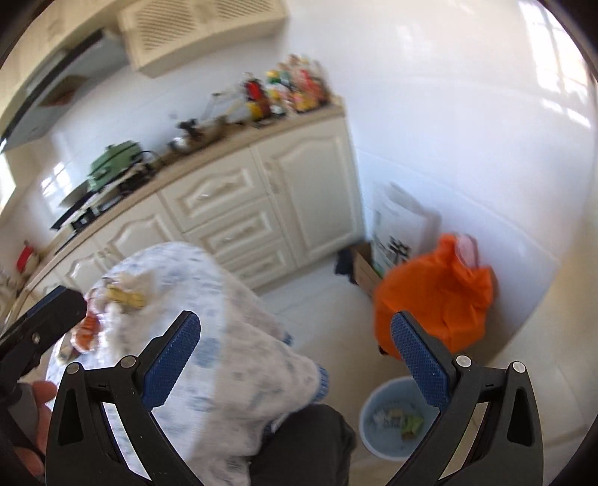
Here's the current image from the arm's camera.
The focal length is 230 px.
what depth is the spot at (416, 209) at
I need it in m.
Estimated at 0.636 meters.

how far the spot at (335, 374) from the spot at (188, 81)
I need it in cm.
The distance is about 161.4 centimeters.

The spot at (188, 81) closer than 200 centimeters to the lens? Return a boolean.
True

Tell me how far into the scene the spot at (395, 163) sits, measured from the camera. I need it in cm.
Maybe 69.4 centimeters.

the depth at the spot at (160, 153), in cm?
It's 111.0 centimeters away.

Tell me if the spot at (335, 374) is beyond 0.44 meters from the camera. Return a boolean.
True

